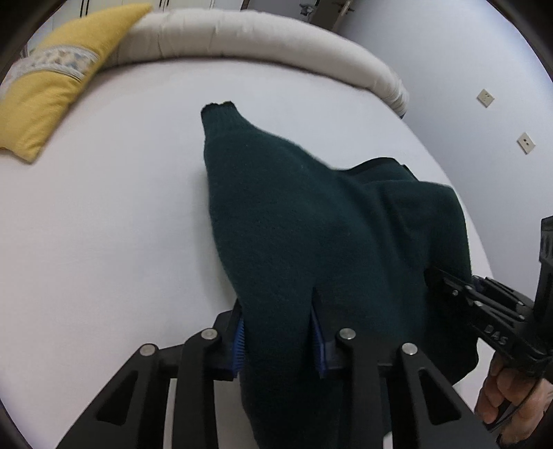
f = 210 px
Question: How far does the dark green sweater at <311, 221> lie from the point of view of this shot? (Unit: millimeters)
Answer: 120 millimeters

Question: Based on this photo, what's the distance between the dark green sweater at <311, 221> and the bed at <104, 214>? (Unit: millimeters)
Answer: 190 millimeters

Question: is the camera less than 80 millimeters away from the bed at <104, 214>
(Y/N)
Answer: N

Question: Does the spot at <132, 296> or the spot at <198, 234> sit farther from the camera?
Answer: The spot at <198, 234>

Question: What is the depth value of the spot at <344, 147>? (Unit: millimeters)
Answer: 301 millimeters

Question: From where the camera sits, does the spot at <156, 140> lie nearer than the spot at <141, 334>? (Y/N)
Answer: N

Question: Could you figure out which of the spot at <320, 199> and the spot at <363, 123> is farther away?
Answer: The spot at <363, 123>

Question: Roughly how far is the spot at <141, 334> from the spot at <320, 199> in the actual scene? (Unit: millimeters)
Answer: 164 millimeters

